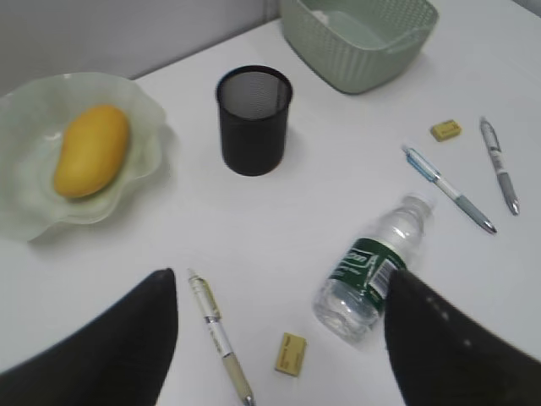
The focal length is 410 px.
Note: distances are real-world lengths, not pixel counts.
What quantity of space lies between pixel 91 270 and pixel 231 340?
15.9 centimetres

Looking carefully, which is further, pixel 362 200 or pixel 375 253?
pixel 362 200

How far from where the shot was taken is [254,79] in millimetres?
461

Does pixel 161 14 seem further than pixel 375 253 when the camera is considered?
Yes

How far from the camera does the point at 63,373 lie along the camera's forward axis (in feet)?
0.228

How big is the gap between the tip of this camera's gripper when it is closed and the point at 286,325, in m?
0.299

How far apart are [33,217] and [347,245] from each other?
13.02 inches

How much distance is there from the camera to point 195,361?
1.251 feet

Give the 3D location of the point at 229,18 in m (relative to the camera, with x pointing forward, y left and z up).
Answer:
(0.622, 0.061, 0.252)

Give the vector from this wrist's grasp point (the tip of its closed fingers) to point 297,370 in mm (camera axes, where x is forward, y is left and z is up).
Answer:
(250, -22, -130)

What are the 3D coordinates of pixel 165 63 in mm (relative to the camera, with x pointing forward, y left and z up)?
(603, 152, 178)

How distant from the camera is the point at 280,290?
0.419 meters

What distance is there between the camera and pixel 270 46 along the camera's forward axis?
2.042 feet

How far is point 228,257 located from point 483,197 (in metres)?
0.303

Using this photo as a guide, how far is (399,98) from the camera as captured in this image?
57.0cm

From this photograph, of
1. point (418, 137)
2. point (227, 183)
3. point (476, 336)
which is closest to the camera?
point (476, 336)

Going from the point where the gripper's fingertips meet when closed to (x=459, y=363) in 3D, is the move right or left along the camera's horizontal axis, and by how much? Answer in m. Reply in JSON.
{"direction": "right", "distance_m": 0.032}

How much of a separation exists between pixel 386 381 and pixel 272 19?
21.57 inches

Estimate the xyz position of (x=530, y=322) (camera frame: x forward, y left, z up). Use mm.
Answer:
(412, -256, -133)

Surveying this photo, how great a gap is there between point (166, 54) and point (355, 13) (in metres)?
0.301

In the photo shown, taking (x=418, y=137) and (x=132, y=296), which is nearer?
(x=132, y=296)

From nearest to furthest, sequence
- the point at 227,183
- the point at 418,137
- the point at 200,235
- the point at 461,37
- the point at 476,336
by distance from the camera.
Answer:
the point at 476,336 → the point at 200,235 → the point at 227,183 → the point at 418,137 → the point at 461,37

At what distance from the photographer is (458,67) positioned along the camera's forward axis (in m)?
0.608

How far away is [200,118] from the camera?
21.15 inches

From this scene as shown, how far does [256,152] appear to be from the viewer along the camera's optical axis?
45.6 centimetres

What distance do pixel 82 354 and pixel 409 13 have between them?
24.40 inches

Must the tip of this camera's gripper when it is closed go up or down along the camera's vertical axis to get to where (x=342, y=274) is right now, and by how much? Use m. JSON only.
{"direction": "down", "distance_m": 0.047}
